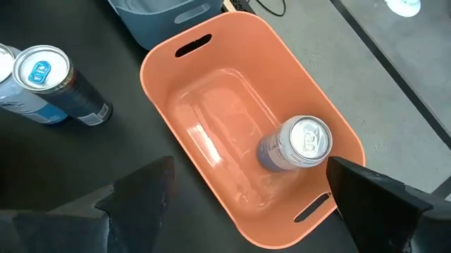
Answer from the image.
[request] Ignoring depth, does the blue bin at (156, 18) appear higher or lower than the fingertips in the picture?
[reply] higher
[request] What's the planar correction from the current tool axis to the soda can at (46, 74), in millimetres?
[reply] 197 left, 25 up
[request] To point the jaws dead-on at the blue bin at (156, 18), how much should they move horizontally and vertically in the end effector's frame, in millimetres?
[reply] 106 left, 85 up
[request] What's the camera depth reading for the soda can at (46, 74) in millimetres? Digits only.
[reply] 232
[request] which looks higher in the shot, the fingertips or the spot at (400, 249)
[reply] the fingertips
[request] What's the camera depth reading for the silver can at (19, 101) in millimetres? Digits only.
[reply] 261
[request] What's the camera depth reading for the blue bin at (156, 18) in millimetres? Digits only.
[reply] 299
